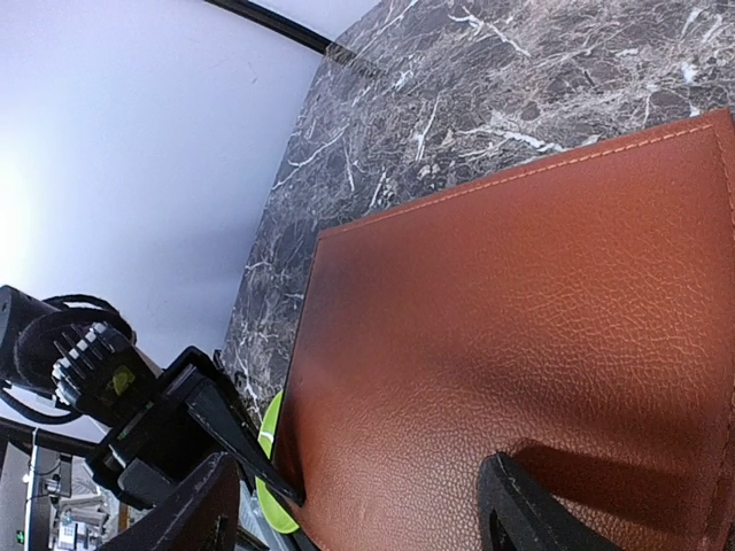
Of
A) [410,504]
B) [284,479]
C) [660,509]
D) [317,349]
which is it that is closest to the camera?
[660,509]

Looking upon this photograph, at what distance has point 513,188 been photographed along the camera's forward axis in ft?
0.40

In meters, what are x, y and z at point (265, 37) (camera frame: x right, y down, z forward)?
(-0.204, -0.533, 0.751)

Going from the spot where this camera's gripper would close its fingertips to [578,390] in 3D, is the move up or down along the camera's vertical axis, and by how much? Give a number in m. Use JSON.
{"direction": "up", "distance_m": 0.024}

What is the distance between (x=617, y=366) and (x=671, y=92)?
17.1cm

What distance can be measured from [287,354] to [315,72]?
0.65 meters

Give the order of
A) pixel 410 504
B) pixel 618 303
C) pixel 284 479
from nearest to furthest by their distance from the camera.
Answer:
pixel 618 303 < pixel 410 504 < pixel 284 479

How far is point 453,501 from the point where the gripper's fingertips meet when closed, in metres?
0.03

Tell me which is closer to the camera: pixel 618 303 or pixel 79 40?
pixel 618 303

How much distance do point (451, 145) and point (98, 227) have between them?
26.56 inches

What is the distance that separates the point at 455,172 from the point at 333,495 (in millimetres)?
235

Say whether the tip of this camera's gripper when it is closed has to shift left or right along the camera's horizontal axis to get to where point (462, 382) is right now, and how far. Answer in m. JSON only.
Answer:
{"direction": "right", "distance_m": 0.032}

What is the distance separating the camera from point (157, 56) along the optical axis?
0.65 m

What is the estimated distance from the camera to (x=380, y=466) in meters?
0.13

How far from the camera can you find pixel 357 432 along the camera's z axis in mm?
153

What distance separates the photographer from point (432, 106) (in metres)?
0.34

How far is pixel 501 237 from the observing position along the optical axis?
0.12 meters

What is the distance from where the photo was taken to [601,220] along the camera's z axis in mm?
90

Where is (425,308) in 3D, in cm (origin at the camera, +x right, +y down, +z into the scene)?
(2.5, 1.2, 14.2)

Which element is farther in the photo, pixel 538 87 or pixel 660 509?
pixel 538 87

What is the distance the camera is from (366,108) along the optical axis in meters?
0.46

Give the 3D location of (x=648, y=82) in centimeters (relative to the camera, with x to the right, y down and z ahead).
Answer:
(16.0, -10.7, 15.7)

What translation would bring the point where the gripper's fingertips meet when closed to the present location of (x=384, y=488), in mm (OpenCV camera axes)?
(9, 25, 35)

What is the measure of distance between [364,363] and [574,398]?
0.315ft

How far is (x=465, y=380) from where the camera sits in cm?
11.5

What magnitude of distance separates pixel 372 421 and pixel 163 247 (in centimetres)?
69.7

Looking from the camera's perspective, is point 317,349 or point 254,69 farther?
point 254,69
